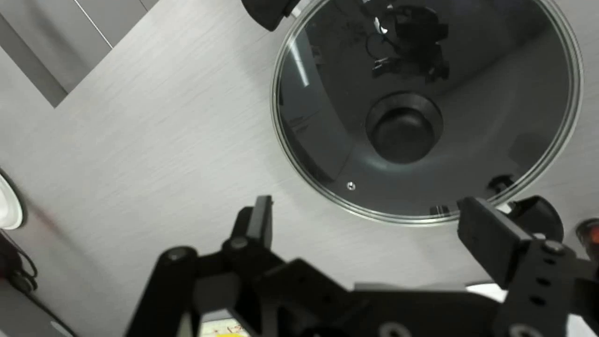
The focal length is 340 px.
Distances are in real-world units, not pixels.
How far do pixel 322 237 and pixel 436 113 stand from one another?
0.338m

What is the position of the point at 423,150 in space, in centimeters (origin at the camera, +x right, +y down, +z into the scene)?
(9.3, -1.5, 26.2)

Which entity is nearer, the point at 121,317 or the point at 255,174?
the point at 255,174

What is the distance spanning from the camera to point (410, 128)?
25.9cm

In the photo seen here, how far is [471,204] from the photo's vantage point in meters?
0.151

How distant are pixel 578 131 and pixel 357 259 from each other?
0.337 metres

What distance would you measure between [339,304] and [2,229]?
1100mm

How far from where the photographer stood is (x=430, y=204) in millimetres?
372

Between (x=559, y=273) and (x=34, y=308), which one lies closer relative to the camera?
(x=559, y=273)

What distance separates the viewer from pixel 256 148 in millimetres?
503

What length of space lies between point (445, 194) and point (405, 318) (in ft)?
1.042

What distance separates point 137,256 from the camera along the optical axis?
74.7 cm

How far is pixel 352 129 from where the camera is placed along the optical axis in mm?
423

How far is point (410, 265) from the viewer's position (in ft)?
1.747

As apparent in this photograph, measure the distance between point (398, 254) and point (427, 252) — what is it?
0.043 m

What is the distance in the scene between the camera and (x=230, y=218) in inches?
23.51

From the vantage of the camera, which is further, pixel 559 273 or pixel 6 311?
pixel 6 311

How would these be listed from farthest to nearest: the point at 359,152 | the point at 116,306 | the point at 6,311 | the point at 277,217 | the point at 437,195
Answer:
the point at 6,311, the point at 116,306, the point at 277,217, the point at 359,152, the point at 437,195

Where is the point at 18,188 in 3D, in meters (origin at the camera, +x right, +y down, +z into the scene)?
(-0.613, 0.040, 0.746)

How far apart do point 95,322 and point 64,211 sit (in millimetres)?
451

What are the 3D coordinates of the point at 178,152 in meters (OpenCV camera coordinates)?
(-0.199, -0.028, 0.554)

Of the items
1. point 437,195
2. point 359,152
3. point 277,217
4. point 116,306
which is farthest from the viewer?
point 116,306

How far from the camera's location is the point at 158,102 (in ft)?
1.679
